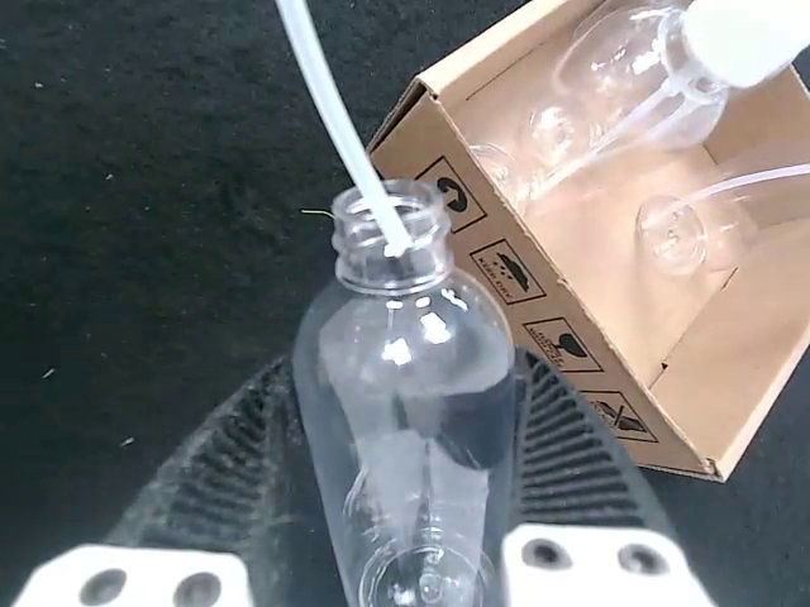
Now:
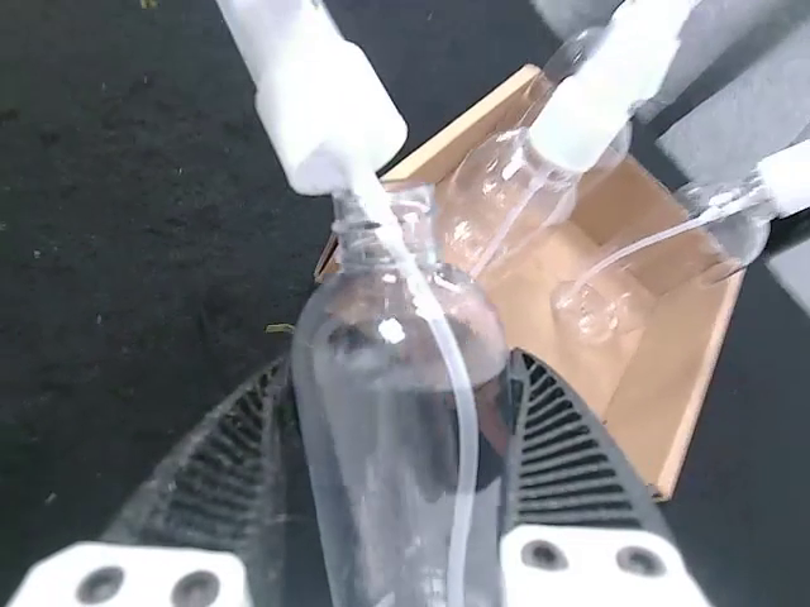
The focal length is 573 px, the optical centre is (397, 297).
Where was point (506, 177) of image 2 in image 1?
[636, 72]
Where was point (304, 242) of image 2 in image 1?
[358, 107]
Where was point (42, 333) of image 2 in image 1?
[43, 182]
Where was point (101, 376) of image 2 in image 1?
[109, 242]
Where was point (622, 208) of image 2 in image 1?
[753, 116]
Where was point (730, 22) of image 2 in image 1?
out of view
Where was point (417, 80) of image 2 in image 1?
out of view
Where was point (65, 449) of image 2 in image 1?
[64, 321]
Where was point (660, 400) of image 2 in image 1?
[736, 361]
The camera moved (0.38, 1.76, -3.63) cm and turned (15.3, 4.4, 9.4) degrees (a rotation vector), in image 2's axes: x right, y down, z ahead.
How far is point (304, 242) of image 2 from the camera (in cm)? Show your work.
Same point in image 1: (358, 107)
Lens distortion: small
With the camera's turn undone = (358, 107) rotated by (-15.3, -4.4, -9.4) degrees = (299, 277)
Shift in y = 277 − 242 = 35 px
Pixels from centre = 277 − 297 = -20 px
Depth = (focal length × move down − pixels from centre × move ahead) ÷ shift = (573 × 1.76 − (-20) × (-3.63)) ÷ 35 = (1008.48 − 72.6) ÷ 35 = 935.88 ÷ 35 = 26.7 cm
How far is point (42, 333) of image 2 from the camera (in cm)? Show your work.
Same point in image 1: (43, 182)
Lens distortion: small
With the camera's turn undone = (43, 182) rotated by (-15.3, -4.4, -9.4) degrees = (-21, 400)
Shift in y = 400 − 333 = 67 px
Pixels from centre = 400 − 297 = 103 px
Depth = (focal length × move down − pixels from centre × move ahead) ÷ shift = (573 × 1.76 − 103 × (-3.63)) ÷ 67 = (1008.48 − (-373.89)) ÷ 67 = 1382.37 ÷ 67 = 20.6 cm
